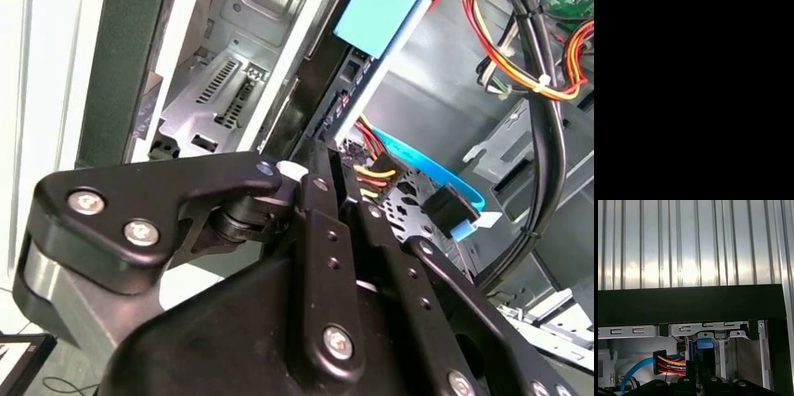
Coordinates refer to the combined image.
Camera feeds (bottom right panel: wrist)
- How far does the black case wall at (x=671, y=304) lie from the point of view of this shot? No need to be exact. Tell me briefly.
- 16 centimetres or so.
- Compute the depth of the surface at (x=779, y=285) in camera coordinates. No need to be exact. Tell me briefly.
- It's about 17 centimetres away.
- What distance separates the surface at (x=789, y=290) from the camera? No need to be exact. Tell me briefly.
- Depth: 36 centimetres.
